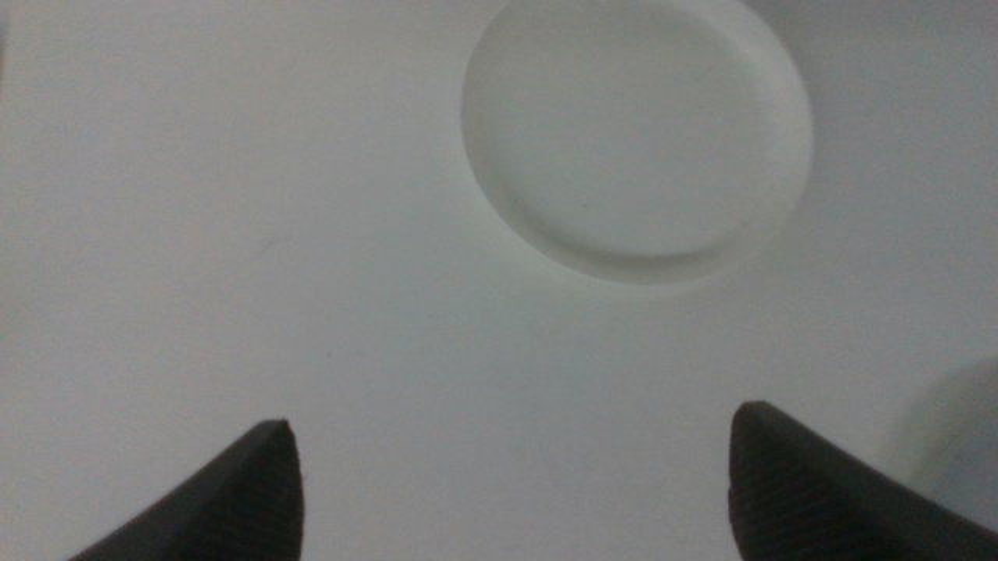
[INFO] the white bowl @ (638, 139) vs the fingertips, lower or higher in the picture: Higher.
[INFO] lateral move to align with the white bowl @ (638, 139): Right by 7.1 centimeters.
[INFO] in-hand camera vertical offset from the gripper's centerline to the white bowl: Up by 0.2 centimeters.
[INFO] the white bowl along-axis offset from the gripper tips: 27.5 centimeters.
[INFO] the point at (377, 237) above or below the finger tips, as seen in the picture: Above.
